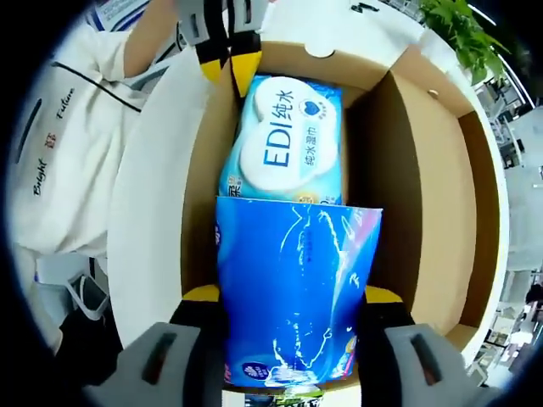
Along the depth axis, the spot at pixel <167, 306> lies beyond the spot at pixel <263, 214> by 7.3 cm.
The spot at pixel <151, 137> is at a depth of 18.1 cm.
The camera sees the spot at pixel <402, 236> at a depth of 11.7 cm.
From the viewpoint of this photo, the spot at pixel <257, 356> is 7.0 cm away.
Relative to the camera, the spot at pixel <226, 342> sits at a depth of 7.2 cm.
